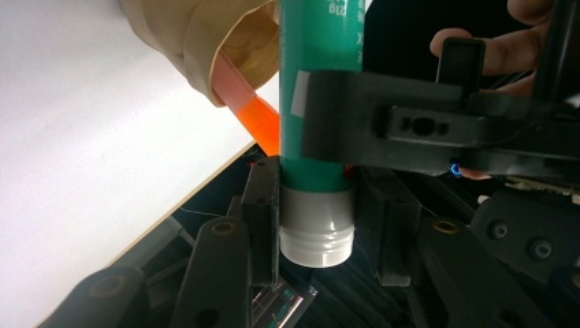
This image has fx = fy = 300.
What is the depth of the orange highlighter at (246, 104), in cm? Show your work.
Actual size ≈ 1.5 cm
Opposite edges: (235, 114), (257, 96)
Apparent size = sqrt((257 - 235)^2 + (114 - 96)^2) = 28 px
Depth = focal length * actual size / apparent size = 300 * 1.5 / 28 = 16.1 cm
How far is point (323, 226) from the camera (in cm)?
9.1
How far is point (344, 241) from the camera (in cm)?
9.2
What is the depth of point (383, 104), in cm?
7.2
